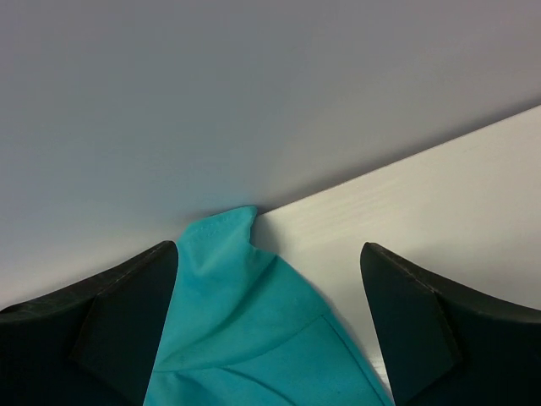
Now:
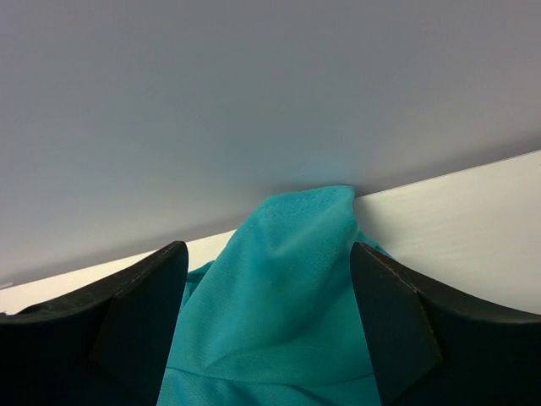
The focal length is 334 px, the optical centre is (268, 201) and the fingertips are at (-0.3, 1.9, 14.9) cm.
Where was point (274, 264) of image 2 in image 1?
[200, 279]
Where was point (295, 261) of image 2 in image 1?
[216, 275]
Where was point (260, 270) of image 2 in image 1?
[190, 285]
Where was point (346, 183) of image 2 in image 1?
[248, 205]
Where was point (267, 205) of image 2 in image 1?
[189, 231]
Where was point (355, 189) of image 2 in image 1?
[256, 208]
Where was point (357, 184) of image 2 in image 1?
[256, 204]
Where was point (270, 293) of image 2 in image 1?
[199, 301]
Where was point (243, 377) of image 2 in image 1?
[186, 366]
